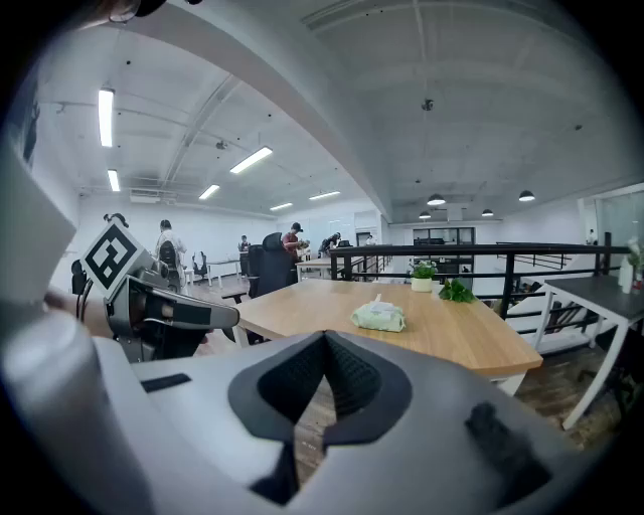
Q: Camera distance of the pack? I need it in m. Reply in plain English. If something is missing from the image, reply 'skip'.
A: About 0.47 m.
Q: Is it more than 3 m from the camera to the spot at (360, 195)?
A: yes
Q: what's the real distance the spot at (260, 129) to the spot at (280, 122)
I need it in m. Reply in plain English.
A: Roughly 0.50 m in a straight line.
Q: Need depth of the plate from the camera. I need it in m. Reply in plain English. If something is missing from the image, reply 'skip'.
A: skip
